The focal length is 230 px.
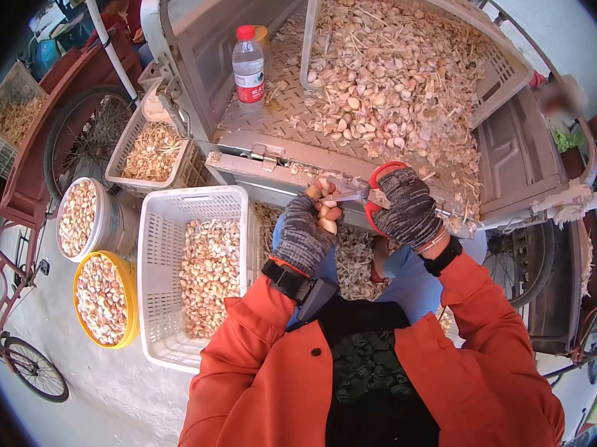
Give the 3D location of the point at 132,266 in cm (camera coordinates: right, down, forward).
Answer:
(-57.2, 14.1, 62.7)

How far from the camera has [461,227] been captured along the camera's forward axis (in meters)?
0.495

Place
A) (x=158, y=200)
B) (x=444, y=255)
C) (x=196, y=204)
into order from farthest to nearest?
(x=196, y=204) → (x=158, y=200) → (x=444, y=255)

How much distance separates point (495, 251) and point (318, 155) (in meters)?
0.899

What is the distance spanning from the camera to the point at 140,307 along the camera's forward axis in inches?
21.45

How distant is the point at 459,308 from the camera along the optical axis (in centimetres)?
26.3

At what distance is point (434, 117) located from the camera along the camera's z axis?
1.515 feet

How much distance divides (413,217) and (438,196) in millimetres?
283

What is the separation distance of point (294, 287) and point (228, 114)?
441mm

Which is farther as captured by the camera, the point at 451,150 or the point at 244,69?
the point at 451,150

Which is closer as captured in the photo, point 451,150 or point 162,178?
point 451,150

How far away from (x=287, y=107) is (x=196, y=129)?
0.228 m

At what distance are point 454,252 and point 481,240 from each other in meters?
0.759

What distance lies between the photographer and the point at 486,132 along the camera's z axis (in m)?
0.519

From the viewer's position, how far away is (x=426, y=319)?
0.272 metres

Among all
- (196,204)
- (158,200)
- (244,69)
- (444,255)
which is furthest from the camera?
(196,204)

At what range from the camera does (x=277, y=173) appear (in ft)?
1.609

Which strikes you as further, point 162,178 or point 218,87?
point 162,178

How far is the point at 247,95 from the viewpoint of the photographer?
17.47 inches

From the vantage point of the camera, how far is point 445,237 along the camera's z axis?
0.297 metres

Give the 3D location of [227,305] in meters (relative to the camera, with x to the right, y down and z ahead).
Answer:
(-0.099, 0.112, 0.291)

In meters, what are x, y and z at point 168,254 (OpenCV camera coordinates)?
(-0.484, 0.113, 0.749)

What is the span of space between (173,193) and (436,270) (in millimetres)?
701
